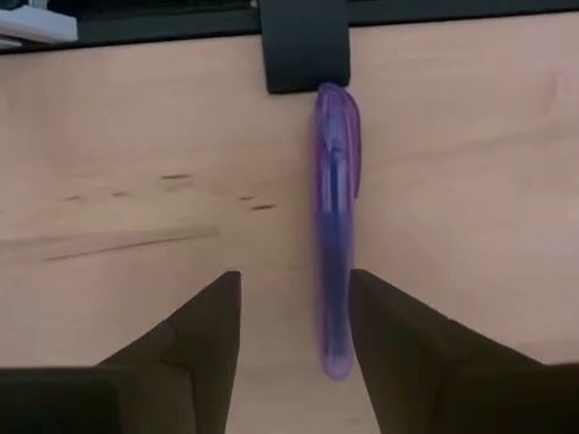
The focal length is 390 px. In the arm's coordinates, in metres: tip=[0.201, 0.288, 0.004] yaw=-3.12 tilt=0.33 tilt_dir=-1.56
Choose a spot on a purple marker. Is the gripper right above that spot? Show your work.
Purple marker: at (335, 217)
Going straight down, the gripper lands at: (293, 275)
Error right in the image ≈ 0.011 m
Error up in the image ≈ 0.020 m
Image right, in the arm's axes = (cos(yaw), sin(yaw)) = (cos(-3.12), sin(-3.12)) = (-1.000, -0.022)
Image up, in the arm's axes = (-sin(yaw), cos(yaw)) = (0.022, -1.000)
Move = error right · image right + error up · image up = 0.011 · (-1.000, -0.022) + 0.020 · (0.022, -1.000) = (-0.011, -0.020) m
Goal = tip + move = (0.201, 0.288) + (-0.011, -0.020) = (0.190, 0.268) m
Length of the move = √((-0.011)² + (-0.020)²) = 0.023 m
Lined up (within 0.02 m)? 0.023 ≥ 0.02, so no
